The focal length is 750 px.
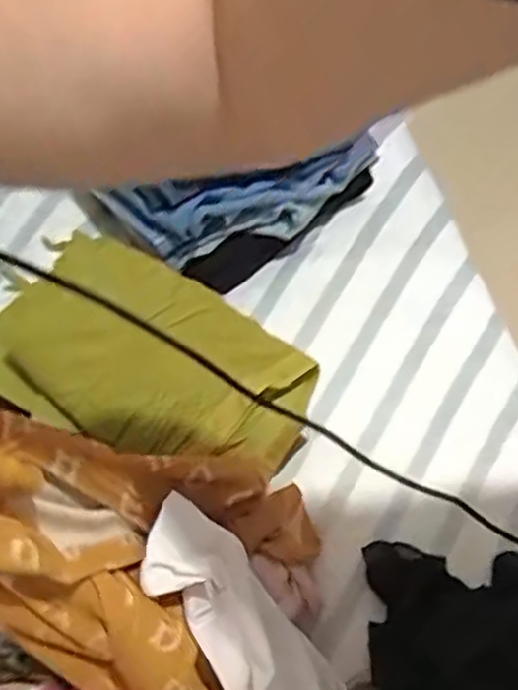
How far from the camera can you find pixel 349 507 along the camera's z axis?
737 millimetres

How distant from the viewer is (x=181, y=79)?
12.58 inches

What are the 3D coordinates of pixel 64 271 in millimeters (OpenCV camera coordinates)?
(-177, -62, 710)

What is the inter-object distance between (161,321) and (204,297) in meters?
0.056

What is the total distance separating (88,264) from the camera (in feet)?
2.346

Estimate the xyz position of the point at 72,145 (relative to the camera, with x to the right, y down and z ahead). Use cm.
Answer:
(-7.2, -7.4, 31.3)

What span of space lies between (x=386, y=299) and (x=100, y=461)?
17.07 inches

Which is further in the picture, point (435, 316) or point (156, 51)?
point (435, 316)

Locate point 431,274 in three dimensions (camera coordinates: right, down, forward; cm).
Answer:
(19.3, -7.2, 87.9)

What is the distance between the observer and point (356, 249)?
2.896 feet

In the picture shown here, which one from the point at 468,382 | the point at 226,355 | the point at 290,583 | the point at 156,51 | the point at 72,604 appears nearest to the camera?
the point at 156,51

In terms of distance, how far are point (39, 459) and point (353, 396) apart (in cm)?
40.1

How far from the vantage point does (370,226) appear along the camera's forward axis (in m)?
0.899

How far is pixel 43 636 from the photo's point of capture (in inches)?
18.58

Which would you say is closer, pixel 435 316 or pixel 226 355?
pixel 226 355

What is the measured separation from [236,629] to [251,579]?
39 mm

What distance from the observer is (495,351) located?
82.9cm

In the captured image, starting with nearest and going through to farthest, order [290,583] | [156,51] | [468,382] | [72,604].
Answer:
[156,51] < [72,604] < [290,583] < [468,382]

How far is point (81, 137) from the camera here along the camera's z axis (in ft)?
1.028

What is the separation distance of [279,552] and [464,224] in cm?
41.5

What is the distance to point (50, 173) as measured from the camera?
1.031 ft

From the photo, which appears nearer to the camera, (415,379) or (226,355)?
(226,355)

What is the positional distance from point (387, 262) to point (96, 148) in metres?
0.601
